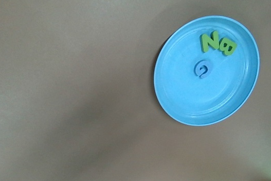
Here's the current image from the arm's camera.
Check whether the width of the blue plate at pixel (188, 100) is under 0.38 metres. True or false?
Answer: True.
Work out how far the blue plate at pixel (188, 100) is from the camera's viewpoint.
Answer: 0.390 metres.
